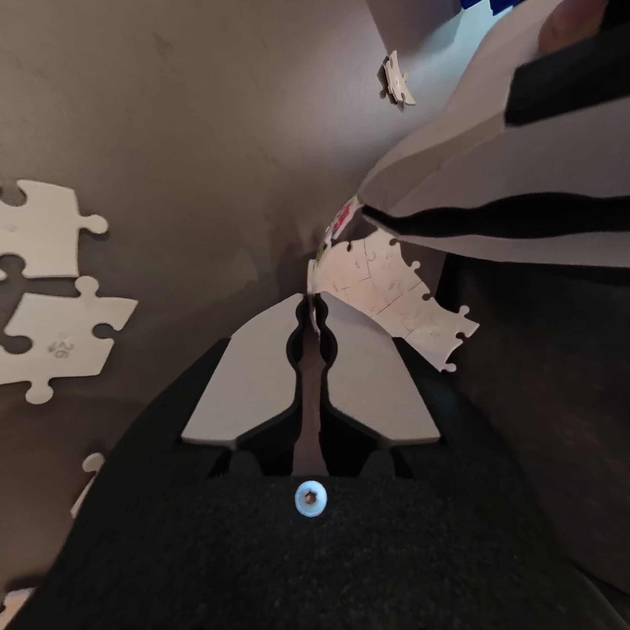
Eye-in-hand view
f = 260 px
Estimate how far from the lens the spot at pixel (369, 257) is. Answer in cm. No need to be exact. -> The z-distance from the camera to the spot at pixel (369, 257) is 18 cm.
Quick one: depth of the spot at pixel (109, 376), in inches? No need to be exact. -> The distance between the lens and the spot at pixel (109, 376) is 4 in.
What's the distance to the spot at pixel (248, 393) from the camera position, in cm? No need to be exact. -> The depth of the spot at pixel (248, 393) is 7 cm.
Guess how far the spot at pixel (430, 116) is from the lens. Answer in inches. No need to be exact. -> The spot at pixel (430, 116) appears at a camera distance of 10 in.
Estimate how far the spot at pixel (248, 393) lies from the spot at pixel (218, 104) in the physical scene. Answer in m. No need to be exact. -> The Euclidean distance from the spot at pixel (218, 104) to the spot at pixel (248, 393) measures 0.12 m.
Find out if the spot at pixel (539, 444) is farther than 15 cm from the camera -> Yes
